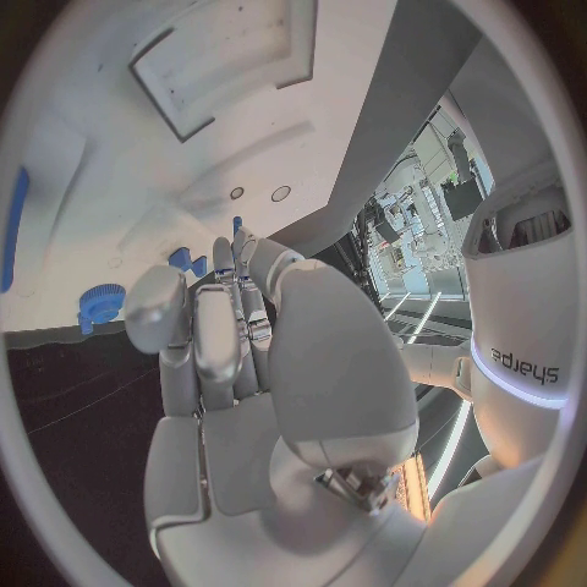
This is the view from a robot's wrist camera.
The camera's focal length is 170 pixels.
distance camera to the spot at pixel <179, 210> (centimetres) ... 10.8
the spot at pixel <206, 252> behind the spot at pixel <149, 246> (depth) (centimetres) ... 7.0
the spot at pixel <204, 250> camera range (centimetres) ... 17.9
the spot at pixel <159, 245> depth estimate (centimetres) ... 12.4
